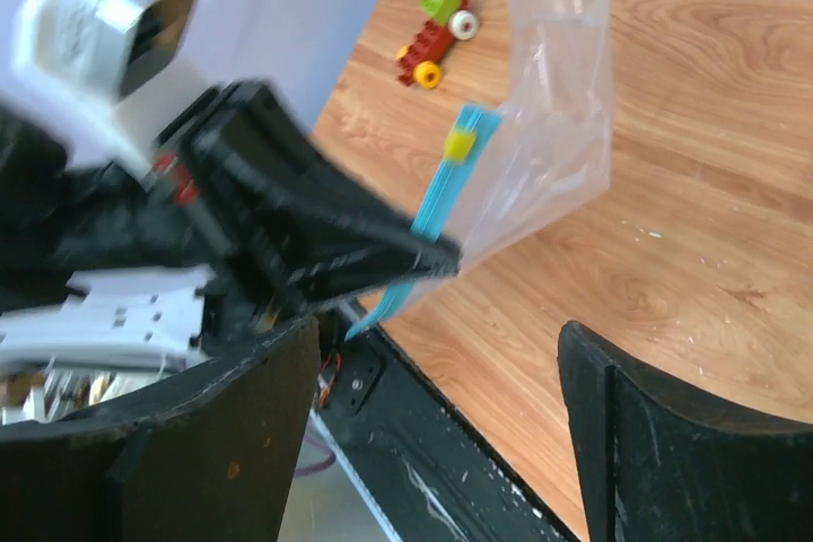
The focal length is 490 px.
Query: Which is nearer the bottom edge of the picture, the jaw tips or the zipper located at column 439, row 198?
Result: the jaw tips
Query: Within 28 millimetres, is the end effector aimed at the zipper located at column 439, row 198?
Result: yep
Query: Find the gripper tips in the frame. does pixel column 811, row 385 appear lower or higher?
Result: lower
